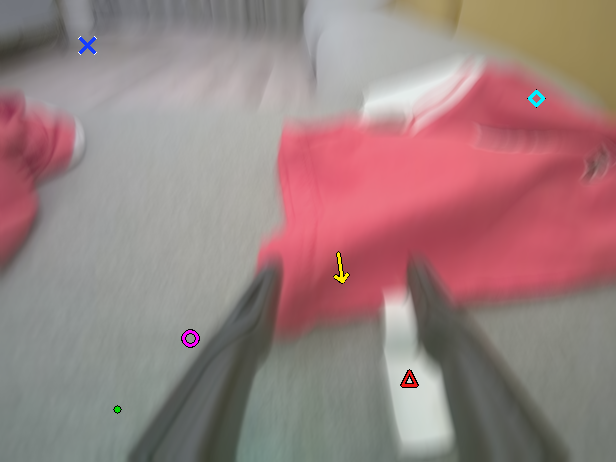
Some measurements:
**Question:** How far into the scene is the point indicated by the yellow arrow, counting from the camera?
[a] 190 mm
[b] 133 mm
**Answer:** [b]

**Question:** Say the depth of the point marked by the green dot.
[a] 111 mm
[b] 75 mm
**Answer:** [a]

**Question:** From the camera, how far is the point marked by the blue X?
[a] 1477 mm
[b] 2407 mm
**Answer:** [b]

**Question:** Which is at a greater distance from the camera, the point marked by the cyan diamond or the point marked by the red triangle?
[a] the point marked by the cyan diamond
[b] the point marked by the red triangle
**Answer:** [a]

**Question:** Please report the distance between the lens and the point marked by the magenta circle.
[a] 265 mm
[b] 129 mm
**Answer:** [b]

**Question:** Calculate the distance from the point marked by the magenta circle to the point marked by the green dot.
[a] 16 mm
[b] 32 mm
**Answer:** [b]

